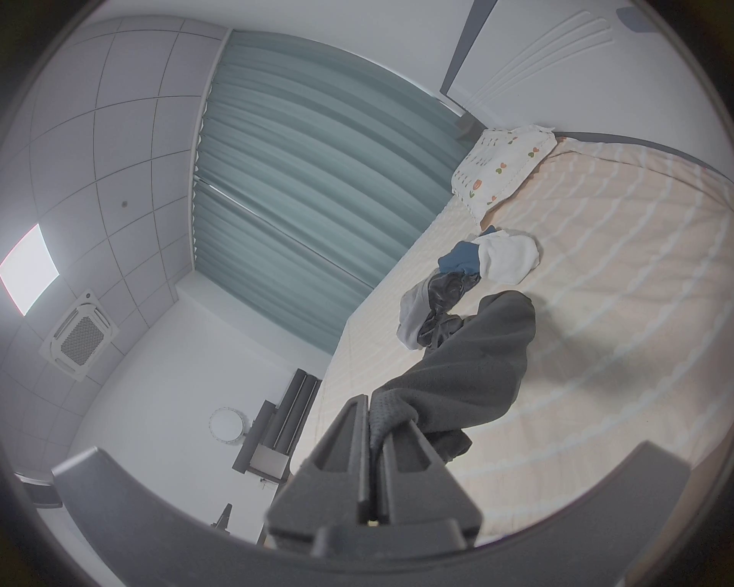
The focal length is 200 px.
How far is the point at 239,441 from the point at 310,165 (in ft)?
10.983

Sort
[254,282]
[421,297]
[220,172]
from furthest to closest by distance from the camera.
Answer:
1. [254,282]
2. [220,172]
3. [421,297]

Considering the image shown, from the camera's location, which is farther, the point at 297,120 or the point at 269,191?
the point at 269,191

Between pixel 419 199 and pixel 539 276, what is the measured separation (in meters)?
1.353

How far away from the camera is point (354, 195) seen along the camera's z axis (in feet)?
5.143

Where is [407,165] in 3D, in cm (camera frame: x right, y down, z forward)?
(31.4, -98.6, 133.7)

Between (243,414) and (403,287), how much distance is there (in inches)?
111.04

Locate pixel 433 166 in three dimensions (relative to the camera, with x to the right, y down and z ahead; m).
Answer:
(0.512, -0.972, 1.299)

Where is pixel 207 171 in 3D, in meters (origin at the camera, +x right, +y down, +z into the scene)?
(-1.773, -1.370, 1.612)

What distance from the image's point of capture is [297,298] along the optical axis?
99.14 inches

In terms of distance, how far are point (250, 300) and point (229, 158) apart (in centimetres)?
200.9

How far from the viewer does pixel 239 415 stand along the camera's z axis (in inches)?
86.47

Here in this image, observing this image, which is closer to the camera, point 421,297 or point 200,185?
point 421,297

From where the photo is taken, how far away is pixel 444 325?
0.519 m

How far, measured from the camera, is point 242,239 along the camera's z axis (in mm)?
2098

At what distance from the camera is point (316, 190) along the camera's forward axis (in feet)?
5.242

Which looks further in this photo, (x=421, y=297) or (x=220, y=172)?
(x=220, y=172)

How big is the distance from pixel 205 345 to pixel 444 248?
11.113 ft

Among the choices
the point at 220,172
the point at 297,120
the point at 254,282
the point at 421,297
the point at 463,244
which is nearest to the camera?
the point at 463,244

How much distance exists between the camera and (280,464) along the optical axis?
6.362ft

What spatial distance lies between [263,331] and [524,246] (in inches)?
126.11

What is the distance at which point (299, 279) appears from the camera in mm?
2290

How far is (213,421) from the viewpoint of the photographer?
1963 mm
